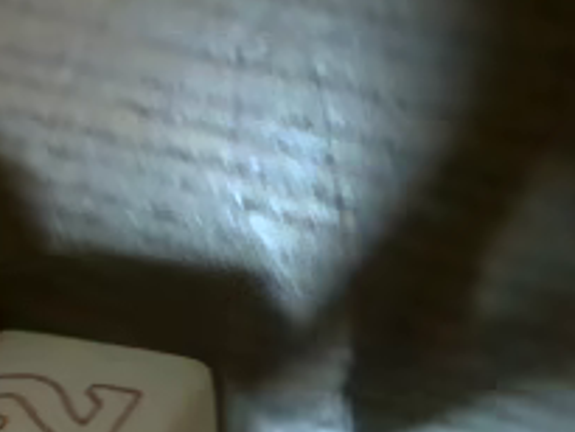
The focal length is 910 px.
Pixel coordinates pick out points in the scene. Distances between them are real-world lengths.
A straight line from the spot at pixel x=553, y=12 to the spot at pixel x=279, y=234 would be 3.5 centimetres long.
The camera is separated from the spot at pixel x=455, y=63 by 8.7 centimetres.
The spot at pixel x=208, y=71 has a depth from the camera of 9.3 centimetres.
